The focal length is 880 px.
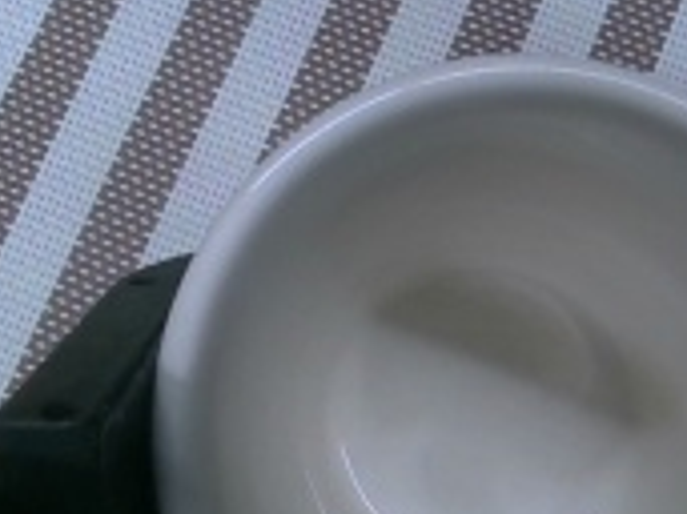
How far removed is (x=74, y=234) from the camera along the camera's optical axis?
0.502 feet

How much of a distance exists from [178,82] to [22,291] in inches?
1.74

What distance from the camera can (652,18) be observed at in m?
0.148

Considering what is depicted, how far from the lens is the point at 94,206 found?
15.3 cm

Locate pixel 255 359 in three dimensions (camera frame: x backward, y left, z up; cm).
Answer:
(-8.7, 0.8, -1.0)

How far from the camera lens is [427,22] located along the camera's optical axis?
0.497 feet

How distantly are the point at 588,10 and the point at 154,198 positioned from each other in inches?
3.22

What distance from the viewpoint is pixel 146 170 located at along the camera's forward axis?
0.153 m

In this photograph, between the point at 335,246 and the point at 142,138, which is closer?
the point at 335,246

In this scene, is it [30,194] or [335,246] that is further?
[30,194]

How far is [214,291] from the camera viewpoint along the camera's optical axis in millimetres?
80

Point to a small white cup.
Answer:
(528, 411)

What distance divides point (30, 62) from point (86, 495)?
109 mm

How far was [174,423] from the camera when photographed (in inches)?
3.06

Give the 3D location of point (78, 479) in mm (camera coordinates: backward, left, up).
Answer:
(-68, 20, -17)

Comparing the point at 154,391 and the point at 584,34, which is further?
the point at 584,34

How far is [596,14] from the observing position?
14.9 cm

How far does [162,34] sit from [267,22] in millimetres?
18
